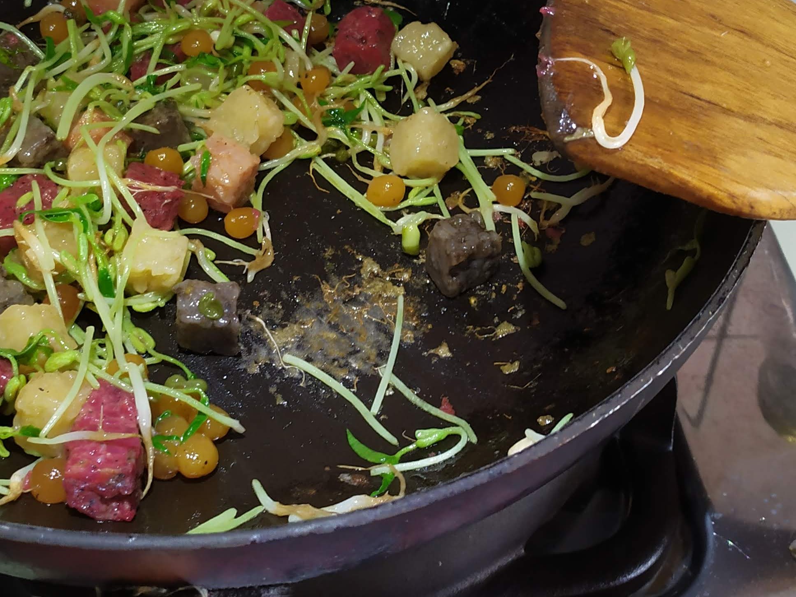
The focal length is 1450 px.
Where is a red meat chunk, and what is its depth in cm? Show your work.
Position in the image: (106, 459)
Edge pixels: (101, 520), (111, 384)
Apparent size = √((111 - 101)² + (520 - 384)²) = 136 px
Real size ≈ 3.5 cm
Depth = focal length × real size / apparent size = 1450 × 3.5 / 136 = 37.3 cm
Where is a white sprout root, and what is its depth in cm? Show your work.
Position in the image: (608, 104)
Edge pixels: (581, 54), (627, 143)
Apparent size = √((627 - 581)² + (143 - 54)²) = 100 px
Real size ≈ 2.5 cm
Depth = focal length × real size / apparent size = 1450 × 2.5 / 100 = 36.2 cm
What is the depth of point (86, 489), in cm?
37.0
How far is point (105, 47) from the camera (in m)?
0.488
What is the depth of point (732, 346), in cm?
41.7
